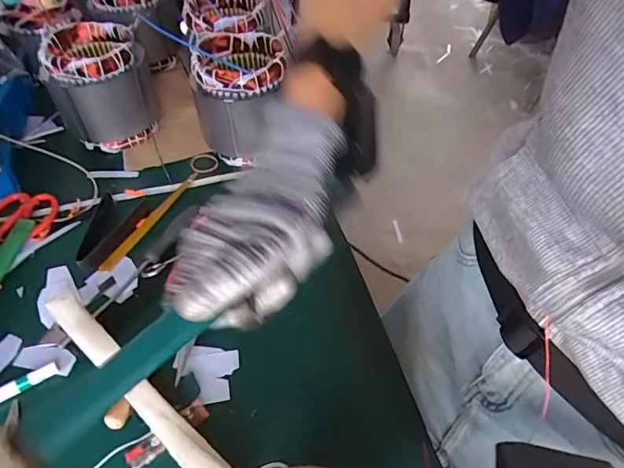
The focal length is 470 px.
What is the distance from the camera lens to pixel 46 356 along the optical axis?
54.4 centimetres

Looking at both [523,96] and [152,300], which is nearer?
[152,300]

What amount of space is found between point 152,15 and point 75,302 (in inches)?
20.78

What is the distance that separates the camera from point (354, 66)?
31.1cm

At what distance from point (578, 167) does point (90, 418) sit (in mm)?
252

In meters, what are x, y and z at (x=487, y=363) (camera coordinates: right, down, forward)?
(0.153, 0.113, 0.407)

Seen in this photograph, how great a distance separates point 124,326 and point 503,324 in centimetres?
43.0

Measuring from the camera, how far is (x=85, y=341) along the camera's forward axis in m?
0.523

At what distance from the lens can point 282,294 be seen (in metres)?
0.274

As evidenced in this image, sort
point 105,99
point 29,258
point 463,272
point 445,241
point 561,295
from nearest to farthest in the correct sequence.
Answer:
point 561,295 < point 463,272 < point 29,258 < point 105,99 < point 445,241

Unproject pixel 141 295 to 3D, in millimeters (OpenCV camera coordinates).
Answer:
(-215, 78, 591)

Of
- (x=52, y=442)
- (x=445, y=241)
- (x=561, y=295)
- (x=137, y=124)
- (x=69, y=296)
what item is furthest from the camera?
(x=445, y=241)

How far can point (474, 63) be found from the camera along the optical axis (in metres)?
2.292

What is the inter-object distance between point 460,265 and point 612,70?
0.270 m

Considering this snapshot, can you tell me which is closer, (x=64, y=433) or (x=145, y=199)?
(x=64, y=433)

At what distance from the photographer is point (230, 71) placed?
64.5cm

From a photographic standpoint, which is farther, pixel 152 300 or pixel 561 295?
pixel 152 300

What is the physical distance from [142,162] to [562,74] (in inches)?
27.84

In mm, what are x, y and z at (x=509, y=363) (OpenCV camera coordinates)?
(163, 107, 386)

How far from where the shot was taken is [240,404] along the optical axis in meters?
0.513

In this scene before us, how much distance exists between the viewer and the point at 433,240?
1622 mm

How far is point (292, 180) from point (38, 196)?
590 millimetres

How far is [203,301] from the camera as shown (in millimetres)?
233
